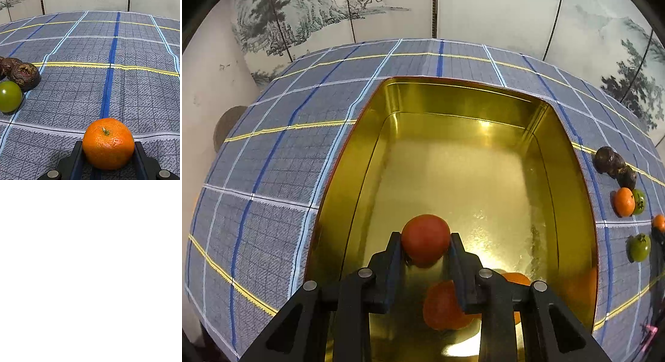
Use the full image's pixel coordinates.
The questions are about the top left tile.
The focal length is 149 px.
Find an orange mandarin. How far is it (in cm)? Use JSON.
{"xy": [108, 142], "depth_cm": 9.9}
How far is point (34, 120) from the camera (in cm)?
14.6
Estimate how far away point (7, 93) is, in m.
0.134
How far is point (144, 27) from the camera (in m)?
0.320
